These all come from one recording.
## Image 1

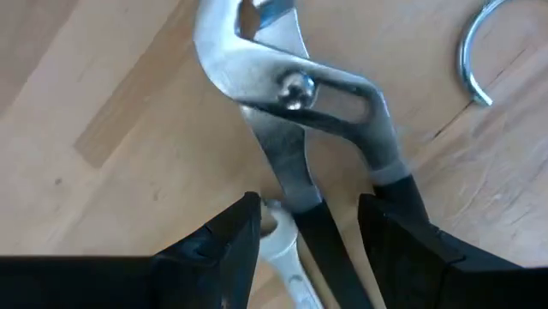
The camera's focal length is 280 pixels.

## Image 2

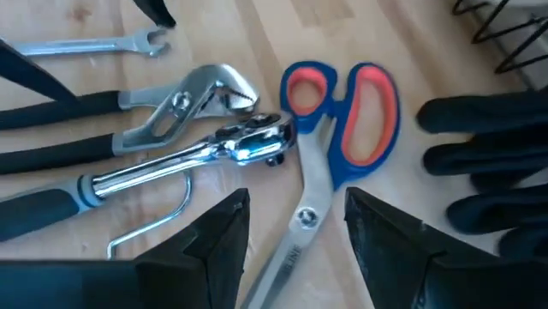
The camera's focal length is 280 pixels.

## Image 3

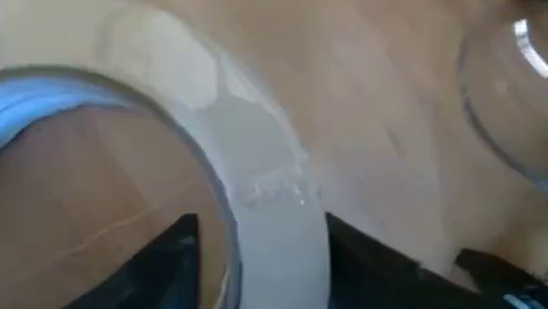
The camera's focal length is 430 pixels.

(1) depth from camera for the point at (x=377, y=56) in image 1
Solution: 10.0cm
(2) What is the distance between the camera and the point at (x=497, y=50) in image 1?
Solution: 9.6cm
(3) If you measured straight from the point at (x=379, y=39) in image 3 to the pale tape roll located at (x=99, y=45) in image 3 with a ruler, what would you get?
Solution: 7.6cm
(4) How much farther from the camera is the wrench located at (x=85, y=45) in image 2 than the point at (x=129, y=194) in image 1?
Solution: 8.3cm
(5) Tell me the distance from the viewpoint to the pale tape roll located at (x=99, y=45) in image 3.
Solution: 7.8cm
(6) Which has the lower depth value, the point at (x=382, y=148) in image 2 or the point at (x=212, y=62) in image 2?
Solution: the point at (x=382, y=148) in image 2
